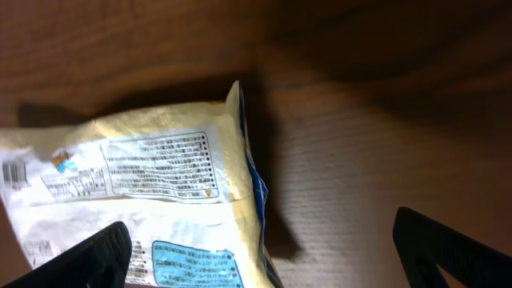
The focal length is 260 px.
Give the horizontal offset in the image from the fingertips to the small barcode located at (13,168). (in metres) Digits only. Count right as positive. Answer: -0.168
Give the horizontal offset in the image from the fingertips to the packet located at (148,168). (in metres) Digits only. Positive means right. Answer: -0.062
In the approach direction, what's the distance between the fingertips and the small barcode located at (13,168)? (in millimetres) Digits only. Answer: 83
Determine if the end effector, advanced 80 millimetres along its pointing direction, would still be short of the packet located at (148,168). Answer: no
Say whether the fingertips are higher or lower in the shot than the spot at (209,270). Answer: higher
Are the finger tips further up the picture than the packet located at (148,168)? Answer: no
